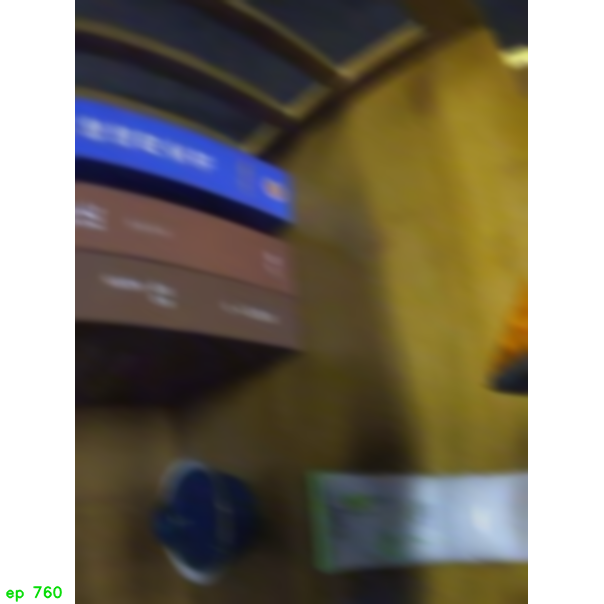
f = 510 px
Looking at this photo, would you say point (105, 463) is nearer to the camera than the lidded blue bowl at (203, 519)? no
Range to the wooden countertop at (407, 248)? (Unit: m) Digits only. 0.263
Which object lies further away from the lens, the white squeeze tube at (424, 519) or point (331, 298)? point (331, 298)
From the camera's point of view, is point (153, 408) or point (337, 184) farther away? point (153, 408)
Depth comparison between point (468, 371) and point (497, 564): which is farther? point (468, 371)
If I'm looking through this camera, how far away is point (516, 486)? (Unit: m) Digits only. 0.171
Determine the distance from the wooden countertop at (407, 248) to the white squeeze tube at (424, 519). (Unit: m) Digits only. 0.138
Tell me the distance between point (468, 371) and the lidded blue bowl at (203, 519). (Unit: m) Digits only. 0.184
